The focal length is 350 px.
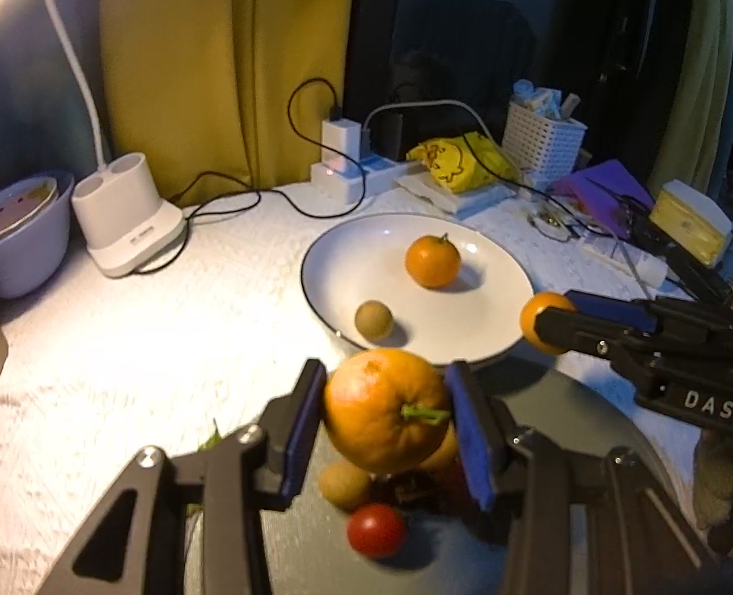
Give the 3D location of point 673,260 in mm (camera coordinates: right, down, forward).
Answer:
(428, -47, 342)

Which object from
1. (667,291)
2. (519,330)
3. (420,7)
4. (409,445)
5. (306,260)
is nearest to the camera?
(409,445)

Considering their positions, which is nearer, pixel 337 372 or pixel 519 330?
pixel 337 372

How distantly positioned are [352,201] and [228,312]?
7.85 inches

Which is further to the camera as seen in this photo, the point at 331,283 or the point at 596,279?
the point at 596,279

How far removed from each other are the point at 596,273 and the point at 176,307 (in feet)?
1.357

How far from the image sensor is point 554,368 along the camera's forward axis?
23.2 centimetres

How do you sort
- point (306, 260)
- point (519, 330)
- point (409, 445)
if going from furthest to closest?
point (306, 260), point (519, 330), point (409, 445)

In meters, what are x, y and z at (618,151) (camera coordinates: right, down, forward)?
(0.749, -0.433, 0.767)

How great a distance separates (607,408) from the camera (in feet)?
0.662

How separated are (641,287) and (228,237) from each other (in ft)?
1.490

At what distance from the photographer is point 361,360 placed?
11.1cm

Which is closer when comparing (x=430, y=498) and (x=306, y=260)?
(x=430, y=498)

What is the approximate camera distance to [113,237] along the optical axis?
10.74 inches

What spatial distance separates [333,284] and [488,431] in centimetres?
19.9

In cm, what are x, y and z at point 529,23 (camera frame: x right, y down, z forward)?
(34.5, -59.1, 51.3)

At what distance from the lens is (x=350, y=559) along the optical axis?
5.29 inches

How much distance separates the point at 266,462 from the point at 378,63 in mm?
488

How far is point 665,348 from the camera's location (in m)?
0.095

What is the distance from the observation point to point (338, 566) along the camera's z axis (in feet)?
0.430

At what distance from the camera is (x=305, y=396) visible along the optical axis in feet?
0.322

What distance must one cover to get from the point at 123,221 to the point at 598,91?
114.1 centimetres

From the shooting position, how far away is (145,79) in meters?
0.233
